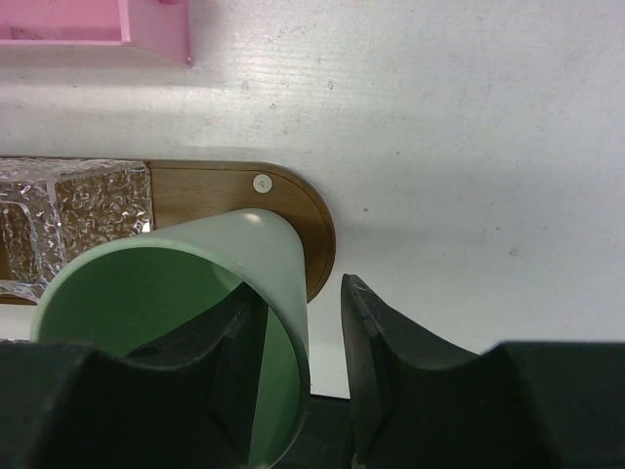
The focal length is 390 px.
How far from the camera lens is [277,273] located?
135 mm

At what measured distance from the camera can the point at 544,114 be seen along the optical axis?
0.754ft

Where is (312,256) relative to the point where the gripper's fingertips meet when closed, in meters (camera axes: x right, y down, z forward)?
(0.004, -0.005, 0.086)

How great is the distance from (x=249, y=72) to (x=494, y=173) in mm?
166

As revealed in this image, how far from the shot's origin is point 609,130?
22.9cm

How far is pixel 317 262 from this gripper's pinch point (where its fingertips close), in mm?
87

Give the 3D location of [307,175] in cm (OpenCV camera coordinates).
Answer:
(-0.2, -3.8, 25.0)

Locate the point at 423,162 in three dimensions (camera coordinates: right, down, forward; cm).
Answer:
(7.1, -4.5, 24.3)

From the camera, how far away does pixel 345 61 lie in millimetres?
231

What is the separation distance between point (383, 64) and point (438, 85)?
0.117 feet

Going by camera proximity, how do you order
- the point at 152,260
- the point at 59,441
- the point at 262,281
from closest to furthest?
1. the point at 59,441
2. the point at 262,281
3. the point at 152,260

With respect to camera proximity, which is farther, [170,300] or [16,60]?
[16,60]

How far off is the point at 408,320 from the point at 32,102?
0.929 feet

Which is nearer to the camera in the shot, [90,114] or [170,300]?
[170,300]

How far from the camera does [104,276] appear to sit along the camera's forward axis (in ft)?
0.452

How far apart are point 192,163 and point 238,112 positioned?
0.045 meters

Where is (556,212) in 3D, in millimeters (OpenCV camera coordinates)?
(157, -13, 244)

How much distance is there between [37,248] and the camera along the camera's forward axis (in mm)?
160

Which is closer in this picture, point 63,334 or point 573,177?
point 63,334

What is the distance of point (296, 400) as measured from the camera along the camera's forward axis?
0.422 ft

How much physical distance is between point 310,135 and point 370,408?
0.619 feet

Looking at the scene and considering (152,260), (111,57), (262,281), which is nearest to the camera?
(262,281)

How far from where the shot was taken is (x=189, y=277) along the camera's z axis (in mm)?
198

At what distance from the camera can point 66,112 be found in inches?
9.93

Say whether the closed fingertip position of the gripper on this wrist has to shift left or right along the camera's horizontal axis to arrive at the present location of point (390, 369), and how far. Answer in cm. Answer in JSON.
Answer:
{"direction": "right", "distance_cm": 1.7}

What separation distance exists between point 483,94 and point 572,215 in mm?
97

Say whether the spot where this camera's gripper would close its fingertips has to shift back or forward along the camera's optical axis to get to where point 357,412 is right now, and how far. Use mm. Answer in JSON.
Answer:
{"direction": "back", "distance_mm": 45}
